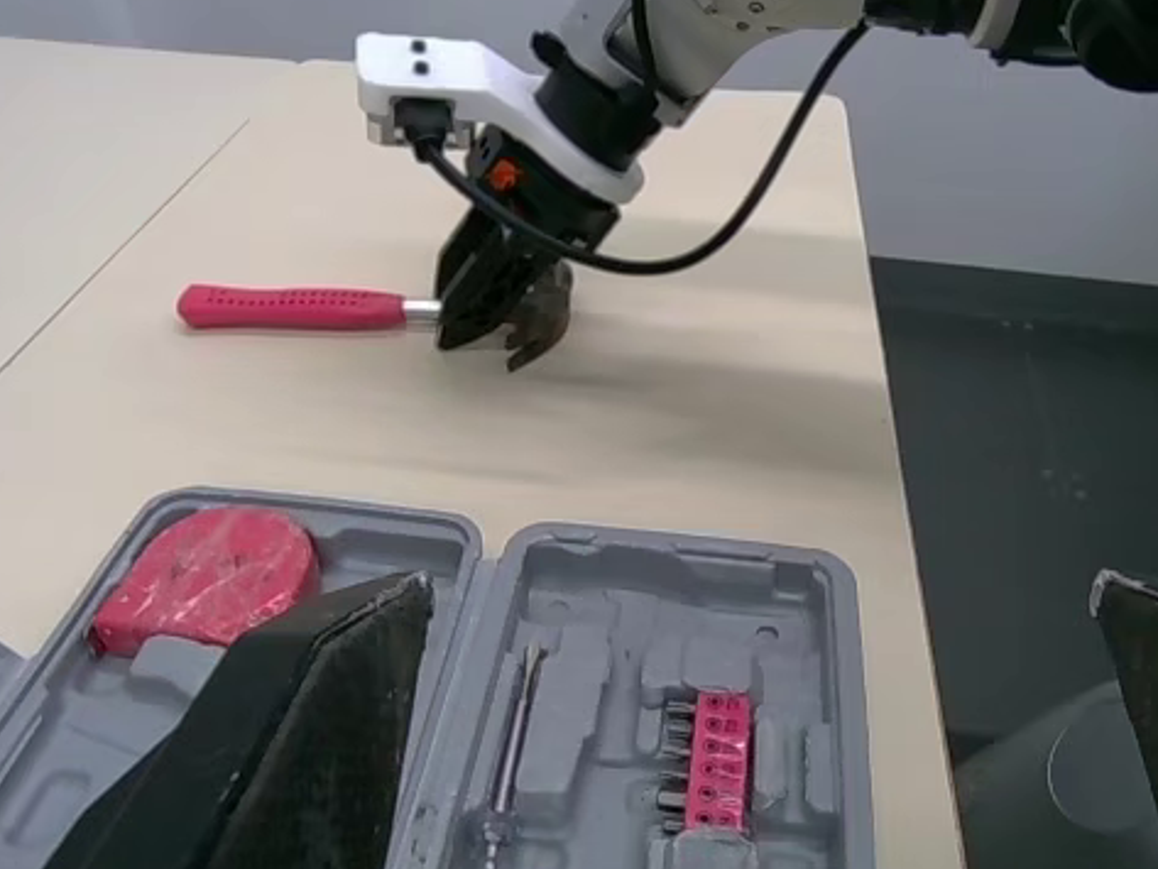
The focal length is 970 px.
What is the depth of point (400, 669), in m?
0.090
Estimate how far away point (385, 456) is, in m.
0.379
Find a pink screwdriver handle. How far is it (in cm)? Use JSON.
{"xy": [209, 307], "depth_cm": 43.0}
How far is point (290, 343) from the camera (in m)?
0.430
